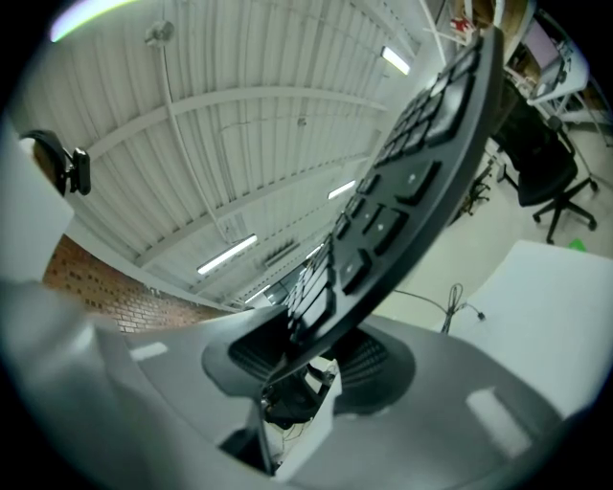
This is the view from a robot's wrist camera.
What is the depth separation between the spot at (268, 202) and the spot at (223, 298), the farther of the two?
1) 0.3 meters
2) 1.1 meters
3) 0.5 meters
2)
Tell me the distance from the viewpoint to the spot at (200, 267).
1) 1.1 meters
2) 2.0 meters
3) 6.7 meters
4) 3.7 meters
2)
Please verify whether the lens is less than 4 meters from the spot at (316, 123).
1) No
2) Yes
2)
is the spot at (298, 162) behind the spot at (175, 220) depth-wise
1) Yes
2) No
1)
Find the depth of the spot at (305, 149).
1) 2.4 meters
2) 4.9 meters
1)
